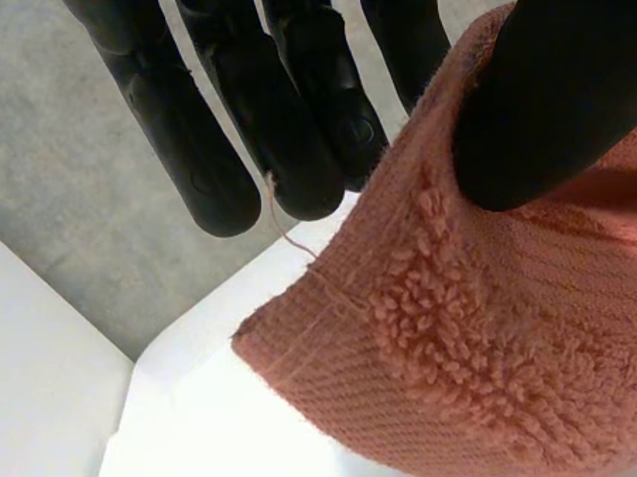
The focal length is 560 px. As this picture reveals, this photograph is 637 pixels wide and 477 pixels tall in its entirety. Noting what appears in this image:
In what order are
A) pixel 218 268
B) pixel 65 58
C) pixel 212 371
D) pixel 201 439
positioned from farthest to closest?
pixel 218 268 → pixel 65 58 → pixel 212 371 → pixel 201 439

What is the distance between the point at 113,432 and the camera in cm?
53.8

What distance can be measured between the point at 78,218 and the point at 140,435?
26.4 centimetres

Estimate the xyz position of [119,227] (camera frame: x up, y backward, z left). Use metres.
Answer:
(0.012, -0.642, 0.221)

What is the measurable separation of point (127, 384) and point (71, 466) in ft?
0.518

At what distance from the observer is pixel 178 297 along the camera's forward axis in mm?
678

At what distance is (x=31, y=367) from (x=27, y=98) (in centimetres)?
27.2

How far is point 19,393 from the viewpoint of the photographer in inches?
18.73

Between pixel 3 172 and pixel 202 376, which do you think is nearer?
pixel 202 376

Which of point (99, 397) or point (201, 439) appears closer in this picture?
point (201, 439)

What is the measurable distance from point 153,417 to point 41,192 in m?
0.280

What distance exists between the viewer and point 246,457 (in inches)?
14.07

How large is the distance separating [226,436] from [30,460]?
0.518 feet

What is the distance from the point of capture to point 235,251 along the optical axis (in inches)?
26.58

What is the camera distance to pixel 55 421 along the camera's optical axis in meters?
0.487

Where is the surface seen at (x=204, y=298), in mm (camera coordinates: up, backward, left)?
(-71, -679, 135)

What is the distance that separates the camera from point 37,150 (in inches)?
23.78

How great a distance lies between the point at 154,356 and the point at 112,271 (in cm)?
11.0

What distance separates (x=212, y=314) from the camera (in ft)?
2.033

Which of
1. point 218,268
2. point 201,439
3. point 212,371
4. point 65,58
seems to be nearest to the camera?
point 201,439

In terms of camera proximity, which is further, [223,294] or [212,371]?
[223,294]

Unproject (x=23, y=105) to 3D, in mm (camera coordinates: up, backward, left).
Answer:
(137, -589, 300)

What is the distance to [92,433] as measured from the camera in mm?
512
